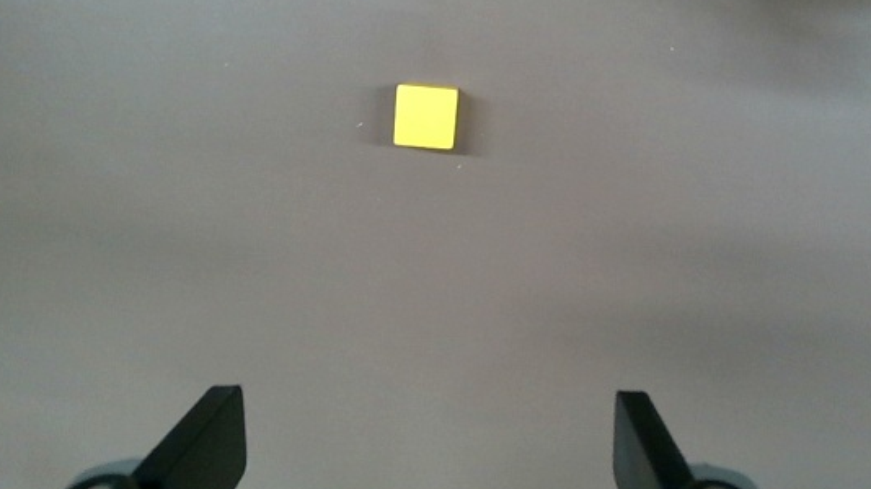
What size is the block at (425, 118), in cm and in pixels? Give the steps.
Real size ≈ 5.1 cm
Endpoints: (423, 147), (428, 85)
Size in pixels = √((428 - 423)² + (147 - 85)²) = 62 px
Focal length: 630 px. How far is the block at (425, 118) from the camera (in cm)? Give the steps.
Distance from the camera = focal length · real size / size in pixels = 630 · 5.1 / 62 = 51.8 cm
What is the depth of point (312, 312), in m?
0.602
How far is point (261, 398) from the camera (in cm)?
62.0
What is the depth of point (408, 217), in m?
0.583
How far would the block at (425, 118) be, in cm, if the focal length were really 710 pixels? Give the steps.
Distance from the camera = focal length · real size / size in pixels = 710 · 5.1 / 62 = 58.4 cm
